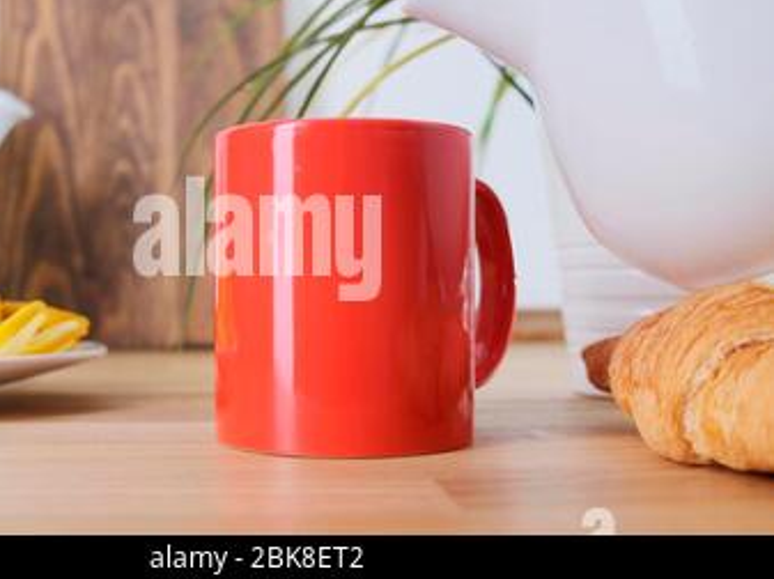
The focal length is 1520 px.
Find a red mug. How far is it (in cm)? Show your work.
Location: (384, 315)
Edge pixels: (354, 456), (357, 120)
Span in the image = √((357 - 354)² + (456 - 120)²) = 336 px
Physical span ≈ 10.4 cm
Distance from the camera = focal length · physical span / span in the image = 1520 · 10.4 / 336 = 47.0 cm
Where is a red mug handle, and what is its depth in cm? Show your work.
Location: (492, 283)
Edge pixels: (481, 387), (492, 191)
Span in the image = √((492 - 481)² + (387 - 191)²) = 196 px
Physical span ≈ 6.7 cm
Distance from the camera = focal length · physical span / span in the image = 1520 · 6.7 / 196 = 52.0 cm
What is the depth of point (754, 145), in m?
0.457
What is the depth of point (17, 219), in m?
0.909
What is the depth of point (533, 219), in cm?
94.3
